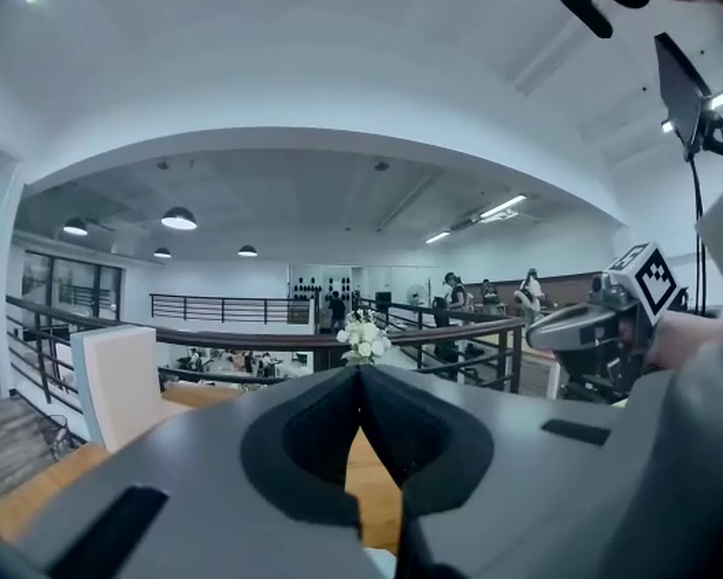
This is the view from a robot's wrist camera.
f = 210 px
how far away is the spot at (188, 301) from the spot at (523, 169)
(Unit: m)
Just about 7.62 metres.
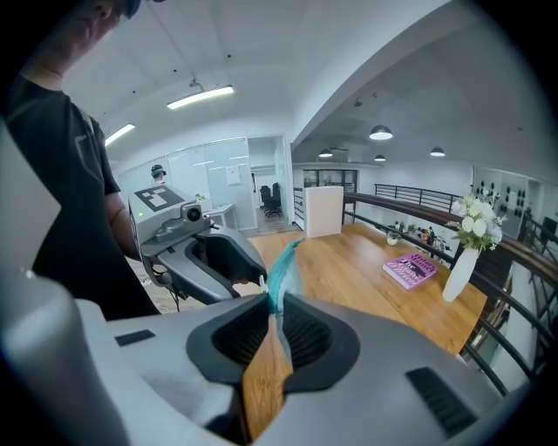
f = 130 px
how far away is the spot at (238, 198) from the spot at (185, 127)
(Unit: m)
Just about 2.30 metres.
